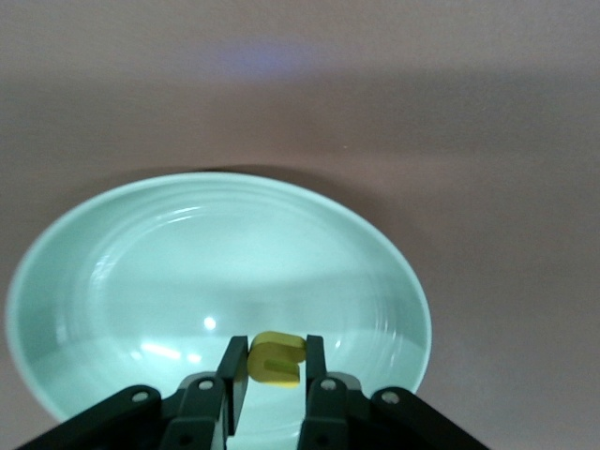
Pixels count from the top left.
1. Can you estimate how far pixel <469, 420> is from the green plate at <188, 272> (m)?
0.213m
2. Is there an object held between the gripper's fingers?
Yes, there is.
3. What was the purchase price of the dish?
The price of the dish cannot be determined from the photo.
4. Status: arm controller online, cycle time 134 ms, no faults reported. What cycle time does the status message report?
134 ms
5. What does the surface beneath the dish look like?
A plain, greyish-brown surface.
